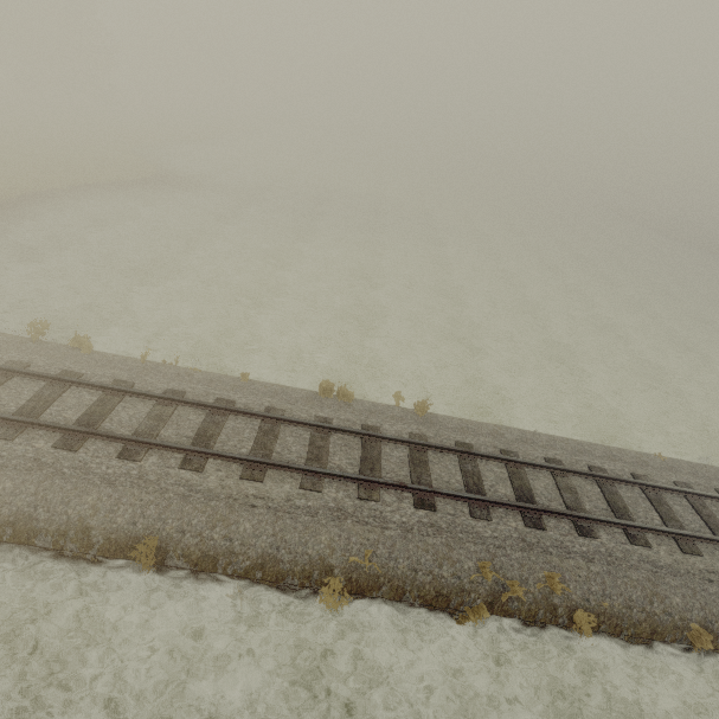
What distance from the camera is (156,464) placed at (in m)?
8.74

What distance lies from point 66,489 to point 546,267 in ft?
114

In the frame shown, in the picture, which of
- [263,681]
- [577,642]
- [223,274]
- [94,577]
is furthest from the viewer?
[223,274]

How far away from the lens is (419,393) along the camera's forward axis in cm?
1502

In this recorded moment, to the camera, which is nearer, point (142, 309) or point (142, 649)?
point (142, 649)

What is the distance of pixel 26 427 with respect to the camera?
28.8 ft

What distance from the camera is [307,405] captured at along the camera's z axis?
11491mm

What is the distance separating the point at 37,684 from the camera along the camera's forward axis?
6.41 metres

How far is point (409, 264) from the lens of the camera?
26236 mm

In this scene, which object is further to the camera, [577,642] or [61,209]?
[61,209]

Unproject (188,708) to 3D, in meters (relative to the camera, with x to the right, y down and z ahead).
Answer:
(-2.96, 6.05, 6.53)

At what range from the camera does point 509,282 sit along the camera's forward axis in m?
27.5

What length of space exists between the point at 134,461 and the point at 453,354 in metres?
13.6

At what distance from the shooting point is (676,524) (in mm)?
10366

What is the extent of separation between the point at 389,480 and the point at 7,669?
7742 millimetres

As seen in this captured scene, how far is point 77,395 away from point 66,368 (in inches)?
48.5

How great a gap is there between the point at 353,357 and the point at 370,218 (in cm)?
2064

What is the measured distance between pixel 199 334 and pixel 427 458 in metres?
10.3

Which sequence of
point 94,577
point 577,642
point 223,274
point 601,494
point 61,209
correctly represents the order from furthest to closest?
1. point 61,209
2. point 223,274
3. point 601,494
4. point 577,642
5. point 94,577

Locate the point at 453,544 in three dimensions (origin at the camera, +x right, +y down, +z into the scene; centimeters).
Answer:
(217, 428, 878)

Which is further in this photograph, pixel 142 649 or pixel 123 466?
pixel 123 466

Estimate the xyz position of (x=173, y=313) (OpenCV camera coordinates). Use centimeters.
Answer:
(-783, -195, 1593)

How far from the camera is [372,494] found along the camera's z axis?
9.19 meters
